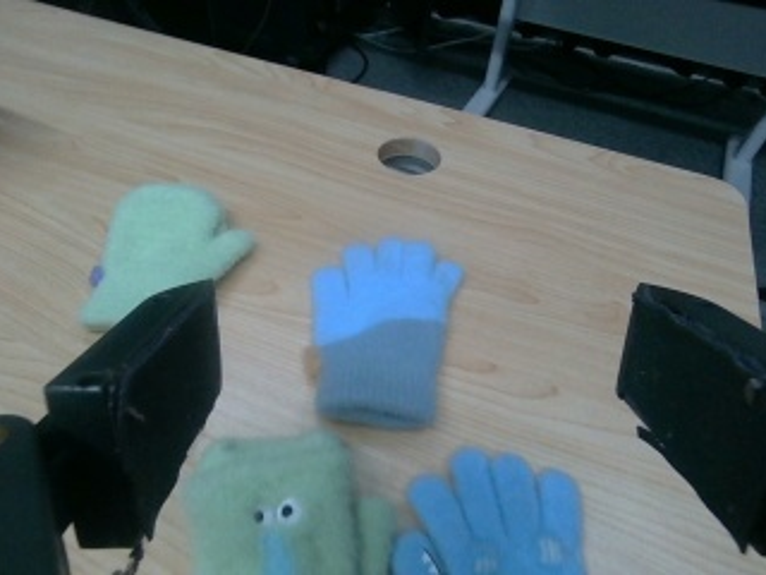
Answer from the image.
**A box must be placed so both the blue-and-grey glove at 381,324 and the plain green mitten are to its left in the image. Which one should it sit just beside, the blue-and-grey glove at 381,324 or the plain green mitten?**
the blue-and-grey glove

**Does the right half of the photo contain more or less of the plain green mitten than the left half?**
less

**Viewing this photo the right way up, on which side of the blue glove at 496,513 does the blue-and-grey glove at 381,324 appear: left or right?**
left

